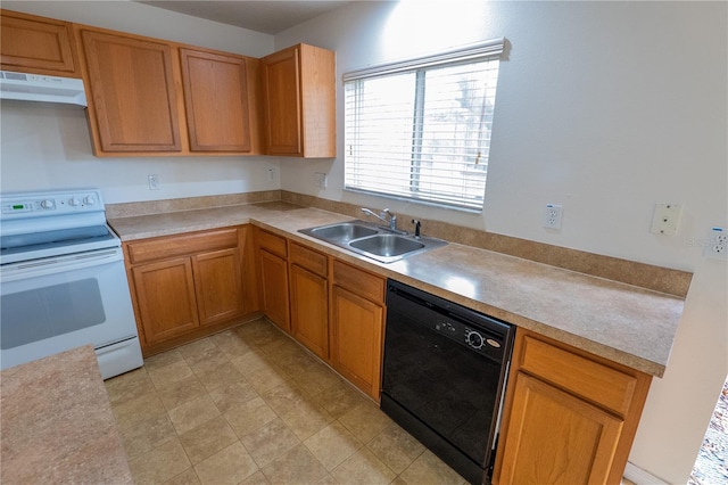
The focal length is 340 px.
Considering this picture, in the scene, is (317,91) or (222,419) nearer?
(222,419)

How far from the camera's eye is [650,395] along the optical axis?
150 cm

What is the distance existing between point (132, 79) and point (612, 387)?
2973 millimetres

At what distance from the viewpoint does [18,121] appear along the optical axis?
2.12 meters

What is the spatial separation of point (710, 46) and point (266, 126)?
265 cm

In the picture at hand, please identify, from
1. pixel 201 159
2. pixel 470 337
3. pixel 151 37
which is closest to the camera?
pixel 470 337

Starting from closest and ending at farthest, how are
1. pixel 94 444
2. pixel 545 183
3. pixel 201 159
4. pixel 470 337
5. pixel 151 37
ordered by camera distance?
1. pixel 94 444
2. pixel 470 337
3. pixel 545 183
4. pixel 151 37
5. pixel 201 159

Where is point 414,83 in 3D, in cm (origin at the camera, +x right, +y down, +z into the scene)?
(31, -98, 213)

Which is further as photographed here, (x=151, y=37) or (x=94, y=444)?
(x=151, y=37)

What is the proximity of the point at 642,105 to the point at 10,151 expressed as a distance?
3381mm

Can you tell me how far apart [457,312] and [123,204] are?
2.56 m

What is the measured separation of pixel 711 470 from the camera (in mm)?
1605

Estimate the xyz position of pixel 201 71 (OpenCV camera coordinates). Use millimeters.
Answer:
(-1183, -1249, 2504)

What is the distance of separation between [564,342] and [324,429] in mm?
1310

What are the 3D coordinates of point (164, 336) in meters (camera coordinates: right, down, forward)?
(-1.41, 0.66, 2.43)

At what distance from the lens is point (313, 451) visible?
171cm

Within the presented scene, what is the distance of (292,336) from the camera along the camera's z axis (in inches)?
102

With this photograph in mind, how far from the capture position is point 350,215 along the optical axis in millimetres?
2705

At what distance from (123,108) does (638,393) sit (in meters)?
2.99

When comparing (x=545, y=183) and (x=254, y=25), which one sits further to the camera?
(x=254, y=25)

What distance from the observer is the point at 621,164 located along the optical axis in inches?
56.5

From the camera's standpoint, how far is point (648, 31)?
4.26 feet

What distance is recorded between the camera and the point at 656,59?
1.30 meters
